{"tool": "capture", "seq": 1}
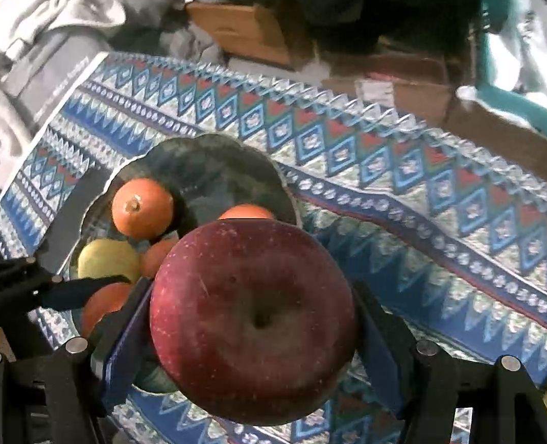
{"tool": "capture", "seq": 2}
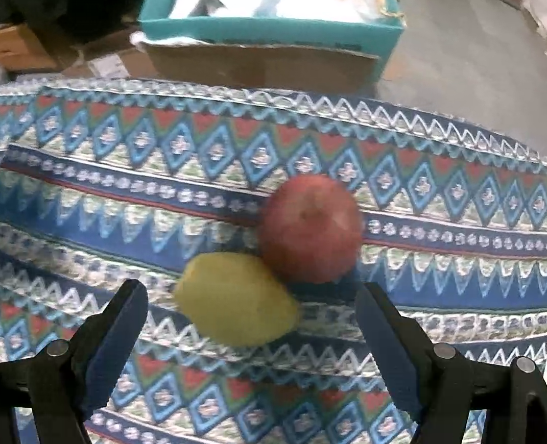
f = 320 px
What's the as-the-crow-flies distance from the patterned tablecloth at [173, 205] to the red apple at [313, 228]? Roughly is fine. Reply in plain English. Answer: They're about 12 cm apart.
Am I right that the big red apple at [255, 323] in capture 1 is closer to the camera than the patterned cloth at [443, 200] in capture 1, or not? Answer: Yes
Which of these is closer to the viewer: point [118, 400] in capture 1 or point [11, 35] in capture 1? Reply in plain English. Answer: That would be point [118, 400] in capture 1.
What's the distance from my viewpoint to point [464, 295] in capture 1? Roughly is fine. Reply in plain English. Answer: I'd estimate 22 cm.
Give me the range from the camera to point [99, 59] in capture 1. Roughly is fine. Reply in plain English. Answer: 46 cm from the camera.
